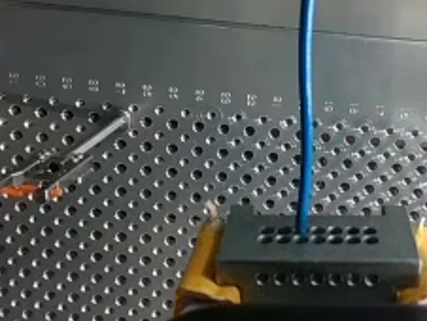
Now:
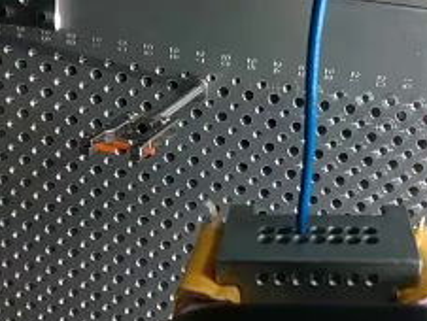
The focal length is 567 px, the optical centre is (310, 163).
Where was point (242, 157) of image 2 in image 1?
[171, 186]
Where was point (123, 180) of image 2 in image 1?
[49, 215]
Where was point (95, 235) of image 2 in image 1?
[24, 272]
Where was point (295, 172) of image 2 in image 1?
[225, 198]
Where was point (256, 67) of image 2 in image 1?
[178, 95]
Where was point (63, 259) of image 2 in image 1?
out of view
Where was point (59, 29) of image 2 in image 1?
out of view
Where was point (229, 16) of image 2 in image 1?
[148, 46]
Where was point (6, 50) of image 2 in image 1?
out of view
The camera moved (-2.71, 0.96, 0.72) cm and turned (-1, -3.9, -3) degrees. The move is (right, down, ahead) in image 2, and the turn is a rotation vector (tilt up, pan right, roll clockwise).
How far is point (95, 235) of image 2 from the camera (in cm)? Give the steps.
Match in image 1: (24, 272)
Lens distortion: small
With the camera's turn undone = (24, 272) rotated by (1, 3.9, 3) degrees = (67, 245)
Shift in x = 67 − 95 = -28 px
Pixels from centre = 67 − 310 = -243 px
Depth = (focal length × move right − pixels from centre × move ahead) ÷ shift = (567 × (-2.71) − (-243) × 0.72) ÷ (-28) = (-1536.57 − (-174.96)) ÷ (-28) = -1361.61 ÷ (-28) = 48.6 cm
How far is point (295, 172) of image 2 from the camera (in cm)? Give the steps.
Match in image 1: (225, 198)
Lens distortion: small
With the camera's turn undone = (225, 198) rotated by (1, 3.9, 3) degrees = (263, 184)
Shift in x = 263 − 295 = -32 px
Pixels from centre = 263 − 310 = -47 px
Depth = (focal length × move right − pixels from centre × move ahead) ÷ shift = (567 × (-2.71) − (-47) × 0.72) ÷ (-32) = (-1536.57 − (-33.84)) ÷ (-32) = -1502.73 ÷ (-32) = 47.0 cm
